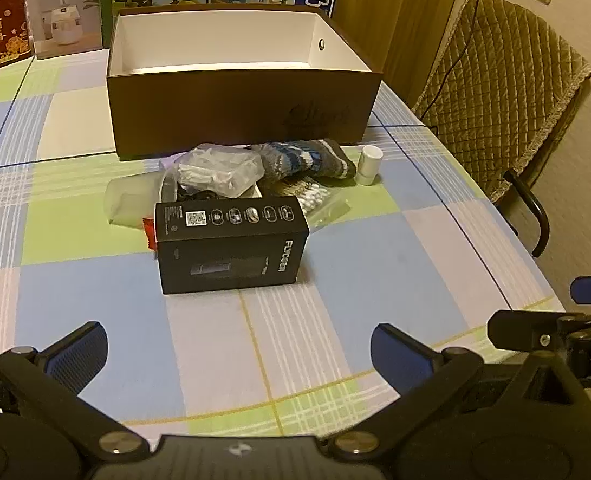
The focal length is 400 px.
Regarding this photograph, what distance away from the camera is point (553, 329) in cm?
14.8

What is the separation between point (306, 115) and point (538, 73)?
677mm

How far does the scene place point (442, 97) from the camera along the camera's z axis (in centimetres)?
107.7

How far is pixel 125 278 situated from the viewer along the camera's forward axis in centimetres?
36.3

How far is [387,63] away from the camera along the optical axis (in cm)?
111.0

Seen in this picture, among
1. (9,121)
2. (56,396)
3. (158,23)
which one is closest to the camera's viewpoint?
(56,396)

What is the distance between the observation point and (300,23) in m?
0.637

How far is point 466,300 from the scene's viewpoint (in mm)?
423

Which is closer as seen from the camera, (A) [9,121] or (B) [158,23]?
(A) [9,121]

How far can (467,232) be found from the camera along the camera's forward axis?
49.7 centimetres

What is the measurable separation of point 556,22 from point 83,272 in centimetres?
110.3

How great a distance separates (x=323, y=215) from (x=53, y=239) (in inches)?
11.77

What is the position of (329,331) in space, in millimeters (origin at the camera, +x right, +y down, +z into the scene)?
(32, 85, 370)

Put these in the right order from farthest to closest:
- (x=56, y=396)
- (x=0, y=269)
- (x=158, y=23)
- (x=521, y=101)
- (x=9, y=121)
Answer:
1. (x=521, y=101)
2. (x=158, y=23)
3. (x=9, y=121)
4. (x=0, y=269)
5. (x=56, y=396)

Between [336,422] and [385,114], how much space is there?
50.7 centimetres

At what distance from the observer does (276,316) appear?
370mm

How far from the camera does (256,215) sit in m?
0.338

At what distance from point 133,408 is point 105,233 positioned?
19.4 cm

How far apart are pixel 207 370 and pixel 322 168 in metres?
0.265

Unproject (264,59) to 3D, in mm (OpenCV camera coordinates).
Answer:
(-49, -325, 677)

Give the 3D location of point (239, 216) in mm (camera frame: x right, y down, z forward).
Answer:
(-46, -20, 334)

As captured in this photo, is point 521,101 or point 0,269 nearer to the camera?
point 0,269

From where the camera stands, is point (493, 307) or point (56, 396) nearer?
point (56, 396)
